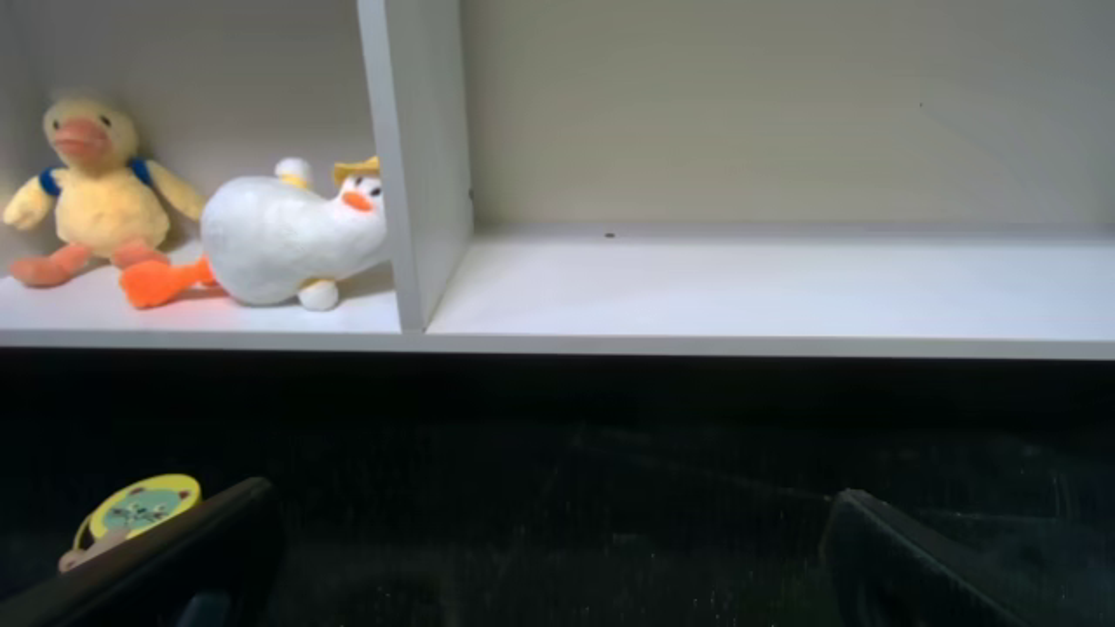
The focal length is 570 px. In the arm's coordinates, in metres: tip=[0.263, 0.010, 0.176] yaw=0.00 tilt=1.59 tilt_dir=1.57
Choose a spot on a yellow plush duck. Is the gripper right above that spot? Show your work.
Yellow plush duck: at (114, 223)
Where the gripper would land: below the picture
Error right in the picture ≈ -0.315 m
Error up in the picture ≈ 0.299 m
Picture right, in the arm's axes = (cos(yaw), sin(yaw)) = (cos(0.00), sin(0.00)) = (1.000, 0.000)
Picture up, in the arm's axes = (-sin(yaw), cos(yaw)) = (0.000, 1.000)
Move = error right × picture right + error up × picture up = -0.315 × (1.000, 0.000) + 0.299 × (0.000, 1.000) = (-0.315, 0.299) m
Goal = tip + move = (0.263, 0.010) + (-0.315, 0.299) = (-0.052, 0.309) m
Length of the move = √((-0.315)² + 0.299²) = 0.434 m
Lined up (within 0.02 m)? 0.434 ≥ 0.02, so no
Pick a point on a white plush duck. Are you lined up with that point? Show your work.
White plush duck: at (288, 241)
Where the gripper would land: below the picture
Error right in the picture ≈ -0.161 m
Error up in the picture ≈ 0.235 m
Picture right, in the arm's axes = (cos(yaw), sin(yaw)) = (cos(0.00), sin(0.00)) = (1.000, 0.000)
Picture up, in the arm's axes = (-sin(yaw), cos(yaw)) = (0.000, 1.000)
Move = error right × picture right + error up × picture up = -0.161 × (1.000, 0.000) + 0.235 × (0.000, 1.000) = (-0.161, 0.235) m
Goal = tip + move = (0.263, 0.010) + (-0.161, 0.235) = (0.102, 0.245) m
Length of the move = √((-0.161)² + 0.235²) = 0.285 m
Lined up (within 0.02 m)? 0.285 ≥ 0.02, so no
